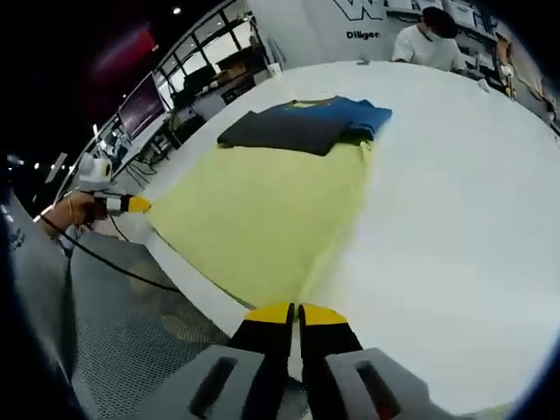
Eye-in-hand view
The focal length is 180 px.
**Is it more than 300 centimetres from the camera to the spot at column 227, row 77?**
No.

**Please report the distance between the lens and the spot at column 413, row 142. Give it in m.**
0.221 metres.

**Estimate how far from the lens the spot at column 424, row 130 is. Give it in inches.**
9.0 inches.

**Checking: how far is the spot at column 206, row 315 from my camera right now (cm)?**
17.4 centimetres.

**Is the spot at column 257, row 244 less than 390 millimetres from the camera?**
Yes.

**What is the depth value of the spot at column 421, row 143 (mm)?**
215 millimetres.

